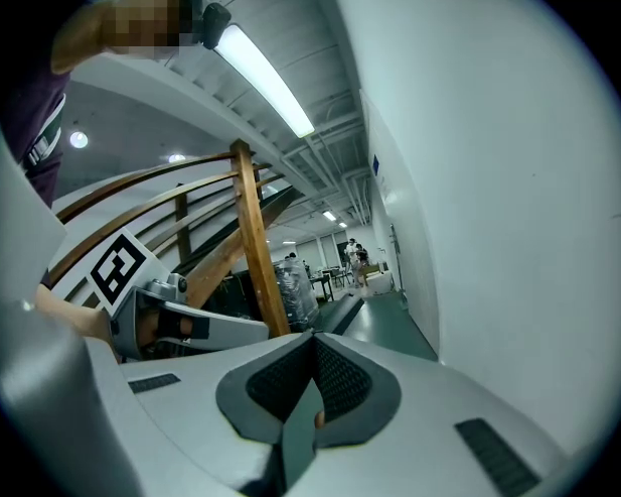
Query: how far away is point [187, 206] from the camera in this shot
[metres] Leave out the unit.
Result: 2.076
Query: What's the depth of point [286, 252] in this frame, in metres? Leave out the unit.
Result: 4.825
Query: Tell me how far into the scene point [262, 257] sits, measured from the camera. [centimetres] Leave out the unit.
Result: 130.3
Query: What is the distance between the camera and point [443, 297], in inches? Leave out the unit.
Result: 25.7
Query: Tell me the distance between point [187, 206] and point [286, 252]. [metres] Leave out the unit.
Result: 3.135
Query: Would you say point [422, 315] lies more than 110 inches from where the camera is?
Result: Nope.
